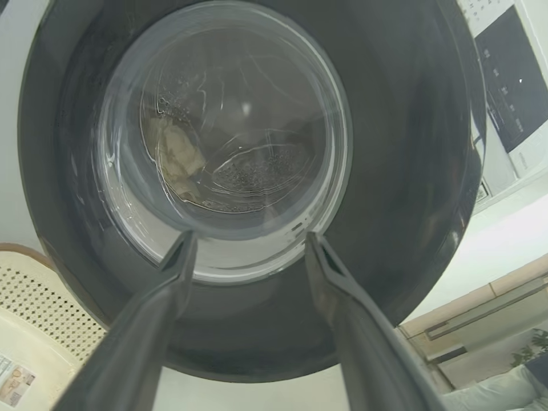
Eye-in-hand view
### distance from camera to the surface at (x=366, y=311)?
about 6.7 cm

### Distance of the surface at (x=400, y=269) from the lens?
about 25.1 cm

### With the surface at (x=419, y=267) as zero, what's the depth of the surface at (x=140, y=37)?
about 6.2 cm

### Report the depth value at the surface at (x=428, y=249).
about 24.3 cm

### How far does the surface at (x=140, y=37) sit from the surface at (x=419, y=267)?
about 37.8 cm

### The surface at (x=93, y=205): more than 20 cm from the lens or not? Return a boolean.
true

